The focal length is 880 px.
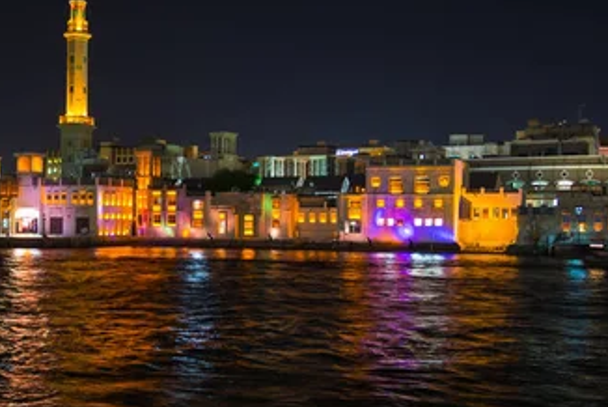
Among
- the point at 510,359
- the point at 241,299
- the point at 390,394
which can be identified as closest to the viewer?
the point at 390,394

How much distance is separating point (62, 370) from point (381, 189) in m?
62.4

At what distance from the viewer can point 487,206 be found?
75.4m

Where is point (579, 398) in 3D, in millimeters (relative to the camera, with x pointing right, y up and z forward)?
(4454, -3167, 14342)

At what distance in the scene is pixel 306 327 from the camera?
2333 cm

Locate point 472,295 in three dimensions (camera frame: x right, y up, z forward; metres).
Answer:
(6.42, -3.53, 33.62)

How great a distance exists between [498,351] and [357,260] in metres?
40.2

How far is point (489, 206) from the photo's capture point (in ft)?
247

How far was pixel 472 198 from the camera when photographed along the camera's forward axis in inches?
2978

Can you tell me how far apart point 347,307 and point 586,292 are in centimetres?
1316

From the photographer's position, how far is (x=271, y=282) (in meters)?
39.0

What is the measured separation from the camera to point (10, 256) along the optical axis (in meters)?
59.2

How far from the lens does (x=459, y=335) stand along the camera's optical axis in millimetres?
22270

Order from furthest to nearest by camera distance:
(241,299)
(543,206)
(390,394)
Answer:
1. (543,206)
2. (241,299)
3. (390,394)

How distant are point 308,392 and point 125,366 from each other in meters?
4.23

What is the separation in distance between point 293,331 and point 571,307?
12.2 m

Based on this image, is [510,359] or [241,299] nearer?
[510,359]

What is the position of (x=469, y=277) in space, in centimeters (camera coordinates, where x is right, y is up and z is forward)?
(823, -370, 4414)

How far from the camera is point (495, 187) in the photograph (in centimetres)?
8040

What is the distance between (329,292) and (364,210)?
143ft

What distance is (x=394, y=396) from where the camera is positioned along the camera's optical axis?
46.5 feet

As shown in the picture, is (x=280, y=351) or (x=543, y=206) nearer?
(x=280, y=351)

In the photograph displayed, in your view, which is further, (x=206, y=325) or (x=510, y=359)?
(x=206, y=325)
